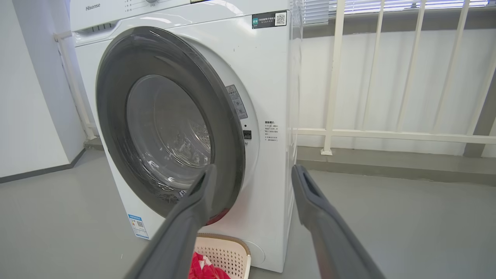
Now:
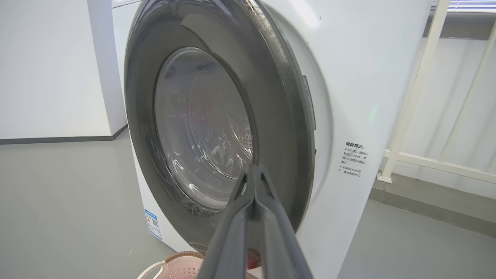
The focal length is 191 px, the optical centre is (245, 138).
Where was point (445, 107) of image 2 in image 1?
[358, 89]
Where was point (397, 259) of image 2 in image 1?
[341, 208]
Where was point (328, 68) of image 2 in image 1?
[245, 78]
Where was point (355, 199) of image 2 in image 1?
[278, 156]
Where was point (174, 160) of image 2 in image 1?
[150, 161]
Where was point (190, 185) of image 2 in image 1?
[169, 178]
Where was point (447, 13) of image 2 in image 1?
[345, 15]
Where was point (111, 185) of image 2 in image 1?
[85, 208]
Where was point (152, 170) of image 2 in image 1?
[132, 174]
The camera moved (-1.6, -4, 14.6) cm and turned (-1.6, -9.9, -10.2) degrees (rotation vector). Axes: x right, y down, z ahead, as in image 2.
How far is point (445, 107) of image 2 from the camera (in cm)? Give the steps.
Same point in image 1: (358, 89)
Lens distortion: too large to triangulate
Depth by eye ≈ 80.4 cm
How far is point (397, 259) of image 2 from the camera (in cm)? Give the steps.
Same point in image 1: (341, 208)
Lens distortion: too large to triangulate
Depth by eye ≈ 62.3 cm
